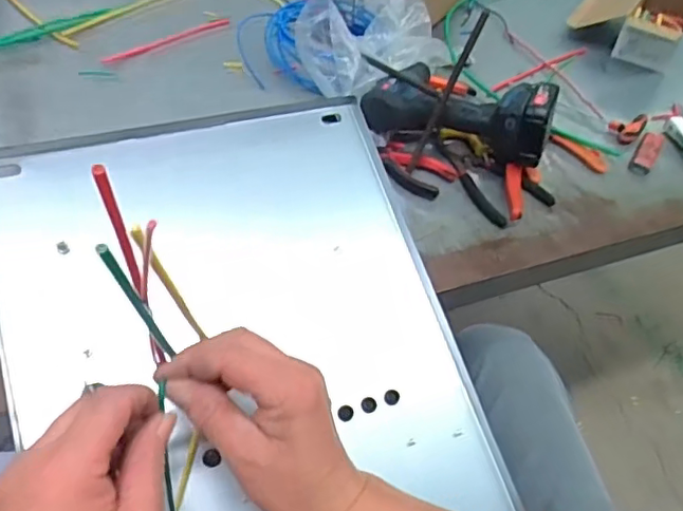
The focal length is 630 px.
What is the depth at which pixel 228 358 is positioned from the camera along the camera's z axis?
14.31 inches

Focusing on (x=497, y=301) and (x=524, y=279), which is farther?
(x=497, y=301)

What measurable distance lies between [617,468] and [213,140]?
1.071m

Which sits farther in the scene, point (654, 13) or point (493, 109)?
point (654, 13)

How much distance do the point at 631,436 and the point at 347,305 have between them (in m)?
0.964

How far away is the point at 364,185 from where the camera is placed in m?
0.567

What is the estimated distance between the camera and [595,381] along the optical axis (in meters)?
1.303

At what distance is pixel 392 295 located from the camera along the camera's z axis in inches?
20.78

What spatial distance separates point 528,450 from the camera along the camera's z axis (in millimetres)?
551

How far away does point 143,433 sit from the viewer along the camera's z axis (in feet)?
1.138

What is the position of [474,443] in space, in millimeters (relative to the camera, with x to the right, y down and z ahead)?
(106, 150, 500)

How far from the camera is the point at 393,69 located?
77.7cm

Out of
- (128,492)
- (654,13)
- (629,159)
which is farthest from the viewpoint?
(654,13)

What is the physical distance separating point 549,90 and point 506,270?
0.220 metres

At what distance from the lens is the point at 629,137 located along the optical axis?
792mm

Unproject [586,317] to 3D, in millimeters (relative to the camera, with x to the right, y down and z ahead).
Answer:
(568, 144, 1455)

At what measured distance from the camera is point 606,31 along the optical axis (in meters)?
0.961

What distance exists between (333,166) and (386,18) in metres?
0.373

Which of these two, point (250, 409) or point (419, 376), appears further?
point (419, 376)

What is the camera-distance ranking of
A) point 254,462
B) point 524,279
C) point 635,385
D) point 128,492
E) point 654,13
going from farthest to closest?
1. point 635,385
2. point 654,13
3. point 524,279
4. point 254,462
5. point 128,492

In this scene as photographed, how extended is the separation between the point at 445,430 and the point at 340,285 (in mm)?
145

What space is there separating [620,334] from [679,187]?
2.607 ft

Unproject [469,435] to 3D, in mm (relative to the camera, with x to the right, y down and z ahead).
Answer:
(103, 144, 502)
